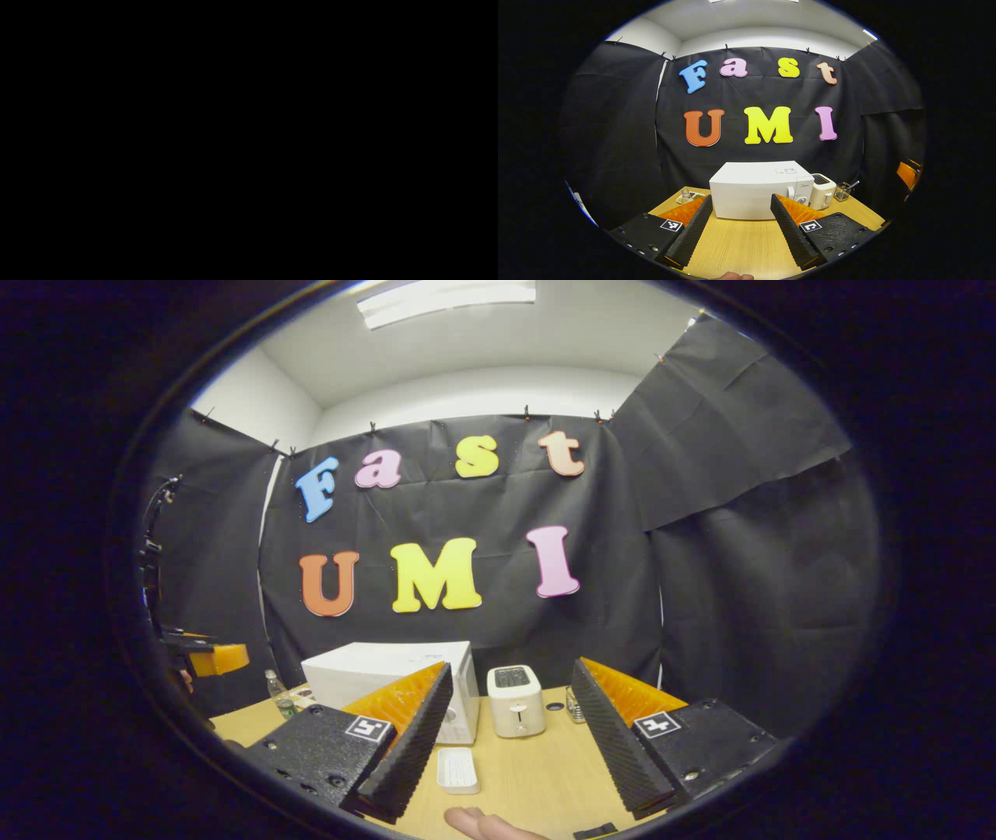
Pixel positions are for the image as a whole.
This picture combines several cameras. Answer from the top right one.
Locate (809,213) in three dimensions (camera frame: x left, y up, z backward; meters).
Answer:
(-0.059, -0.074, -0.085)

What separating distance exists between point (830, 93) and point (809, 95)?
20.6cm

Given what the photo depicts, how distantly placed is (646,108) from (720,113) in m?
0.579

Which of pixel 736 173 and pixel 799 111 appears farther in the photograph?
pixel 799 111

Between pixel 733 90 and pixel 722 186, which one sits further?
pixel 733 90

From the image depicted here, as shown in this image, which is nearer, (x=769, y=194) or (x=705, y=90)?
(x=769, y=194)

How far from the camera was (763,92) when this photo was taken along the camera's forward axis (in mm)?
835

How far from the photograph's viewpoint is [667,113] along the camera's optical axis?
0.798m

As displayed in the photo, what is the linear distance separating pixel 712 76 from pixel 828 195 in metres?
1.142

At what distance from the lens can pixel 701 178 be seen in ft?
2.701

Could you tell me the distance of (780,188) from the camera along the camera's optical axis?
398 millimetres

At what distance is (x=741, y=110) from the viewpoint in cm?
84.5

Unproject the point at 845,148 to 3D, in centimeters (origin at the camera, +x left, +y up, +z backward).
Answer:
(-79.0, -6.1, -75.4)

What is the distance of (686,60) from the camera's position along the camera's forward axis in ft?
2.639

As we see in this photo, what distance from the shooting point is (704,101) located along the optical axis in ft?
2.750

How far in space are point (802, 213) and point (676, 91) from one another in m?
1.088

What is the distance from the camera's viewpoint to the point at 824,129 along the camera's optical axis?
76.7 centimetres
